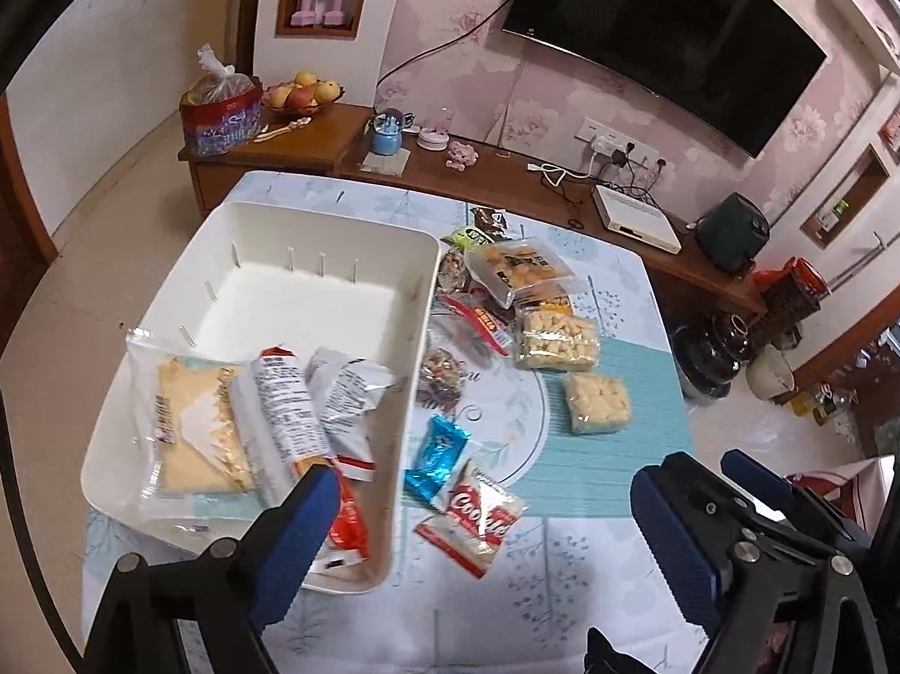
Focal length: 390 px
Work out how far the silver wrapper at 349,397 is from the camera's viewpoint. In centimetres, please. 31 centimetres
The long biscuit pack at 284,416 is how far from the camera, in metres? 0.26 metres
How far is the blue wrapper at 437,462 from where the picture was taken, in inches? 13 inches
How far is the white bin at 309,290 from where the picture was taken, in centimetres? 40 centimetres
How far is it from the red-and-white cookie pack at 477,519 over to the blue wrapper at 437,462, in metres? 0.06 metres
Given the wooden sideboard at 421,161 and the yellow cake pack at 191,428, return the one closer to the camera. the yellow cake pack
